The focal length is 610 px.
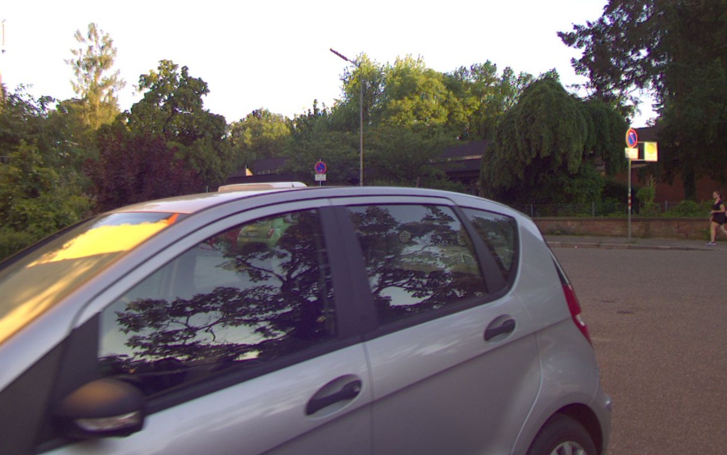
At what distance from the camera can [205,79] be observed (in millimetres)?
49266

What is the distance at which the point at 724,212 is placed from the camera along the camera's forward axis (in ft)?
66.0

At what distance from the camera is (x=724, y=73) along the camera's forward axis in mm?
24666

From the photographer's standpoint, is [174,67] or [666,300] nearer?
[666,300]

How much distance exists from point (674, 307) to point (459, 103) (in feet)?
188

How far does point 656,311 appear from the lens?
8921 mm

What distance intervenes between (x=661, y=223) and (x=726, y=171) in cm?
898

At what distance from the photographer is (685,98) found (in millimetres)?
26147

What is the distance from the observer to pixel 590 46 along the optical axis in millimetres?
33460

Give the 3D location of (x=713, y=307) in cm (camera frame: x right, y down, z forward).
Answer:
(473, 103, 902)

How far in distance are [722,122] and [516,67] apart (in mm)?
48378

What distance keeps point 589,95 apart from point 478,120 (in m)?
35.0

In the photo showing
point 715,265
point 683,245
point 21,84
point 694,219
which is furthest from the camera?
point 694,219

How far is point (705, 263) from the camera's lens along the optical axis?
14580 millimetres

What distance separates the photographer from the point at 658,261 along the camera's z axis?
1517 cm

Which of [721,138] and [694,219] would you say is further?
[721,138]

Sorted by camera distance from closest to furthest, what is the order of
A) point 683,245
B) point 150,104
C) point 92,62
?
point 683,245 < point 150,104 < point 92,62

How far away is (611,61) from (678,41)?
4.04 metres

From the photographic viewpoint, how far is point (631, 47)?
3548 centimetres

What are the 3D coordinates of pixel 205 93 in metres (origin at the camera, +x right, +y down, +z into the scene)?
(-13.24, -10.74, 48.89)

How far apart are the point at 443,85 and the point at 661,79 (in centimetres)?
3684

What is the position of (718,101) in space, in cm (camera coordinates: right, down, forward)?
(1350, -470, 2499)

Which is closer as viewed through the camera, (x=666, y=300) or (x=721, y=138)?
(x=666, y=300)
